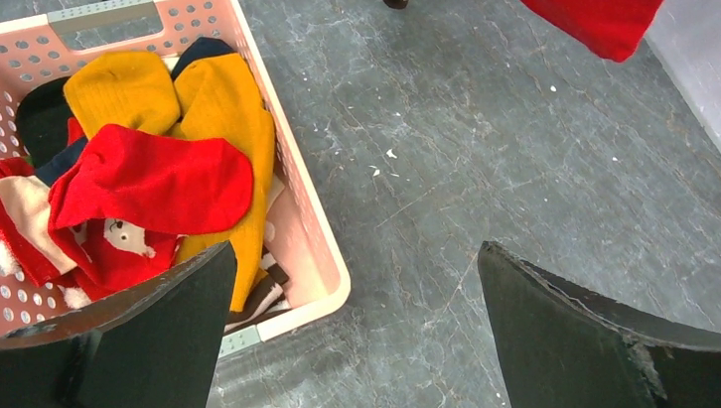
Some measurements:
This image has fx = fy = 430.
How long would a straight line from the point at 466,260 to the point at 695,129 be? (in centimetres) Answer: 31.5 centimetres
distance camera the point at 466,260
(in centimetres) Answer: 38.1 centimetres
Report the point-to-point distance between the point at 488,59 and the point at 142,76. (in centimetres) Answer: 34.9 centimetres
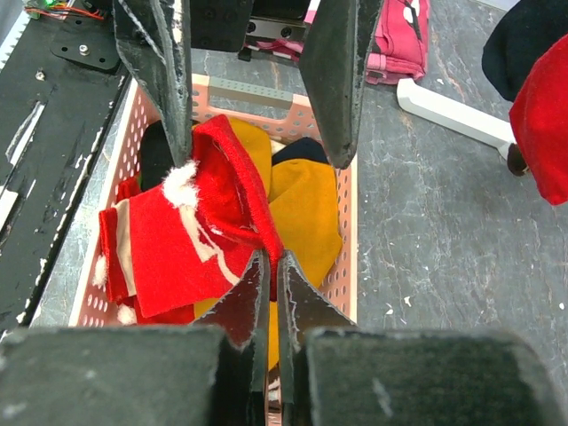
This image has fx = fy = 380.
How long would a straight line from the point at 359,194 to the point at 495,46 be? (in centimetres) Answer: 19.4 centimetres
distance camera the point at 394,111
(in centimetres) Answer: 49.9 centimetres
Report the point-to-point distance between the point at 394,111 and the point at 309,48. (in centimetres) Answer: 34.0 centimetres
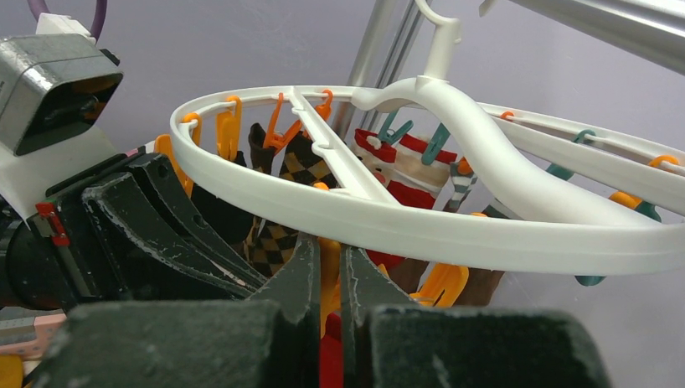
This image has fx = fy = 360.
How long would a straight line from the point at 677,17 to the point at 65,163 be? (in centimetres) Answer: 23.5 centimetres
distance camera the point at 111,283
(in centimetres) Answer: 16.4 centimetres
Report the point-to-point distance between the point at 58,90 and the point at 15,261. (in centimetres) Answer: 10.1 centimetres
